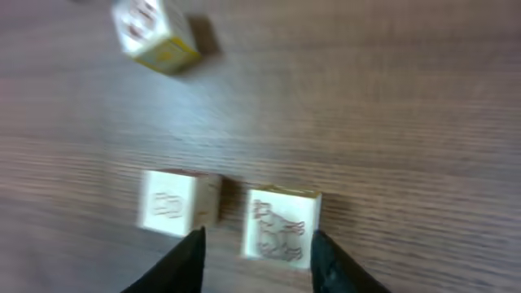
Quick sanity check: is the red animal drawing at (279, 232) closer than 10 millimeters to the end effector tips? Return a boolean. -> false
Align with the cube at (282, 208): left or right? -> right
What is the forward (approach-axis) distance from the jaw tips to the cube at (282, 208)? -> 20 millimeters
